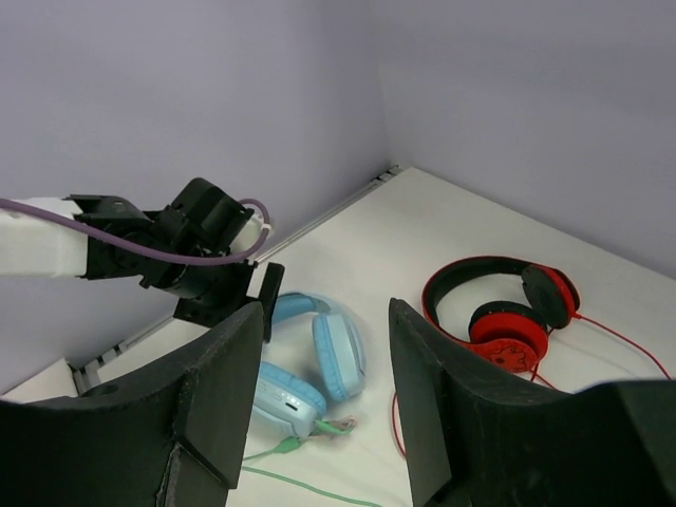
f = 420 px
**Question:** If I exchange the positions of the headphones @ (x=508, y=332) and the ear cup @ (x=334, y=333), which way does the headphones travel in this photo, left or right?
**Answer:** left

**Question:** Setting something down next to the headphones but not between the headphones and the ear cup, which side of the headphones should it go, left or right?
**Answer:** right

